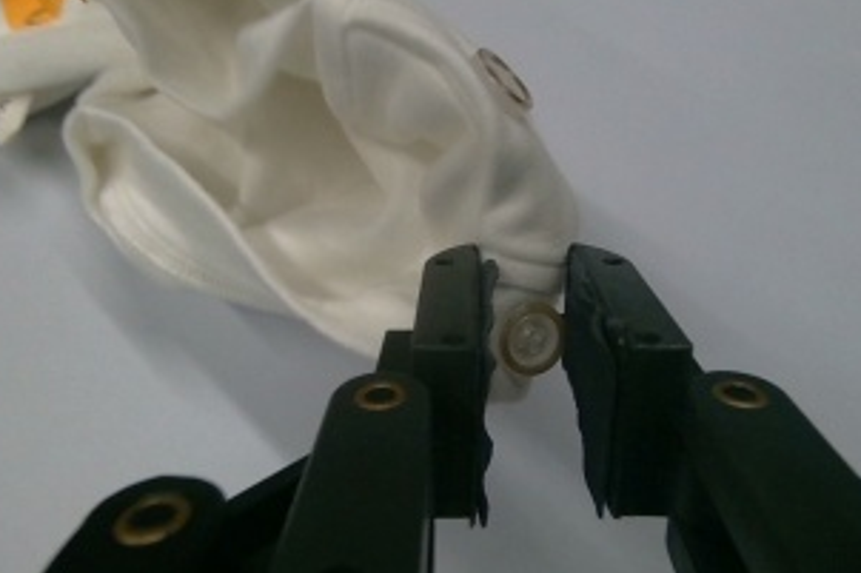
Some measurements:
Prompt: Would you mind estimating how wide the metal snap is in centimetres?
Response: ~1.0 cm

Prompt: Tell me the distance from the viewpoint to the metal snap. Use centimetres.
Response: ~9.8 cm

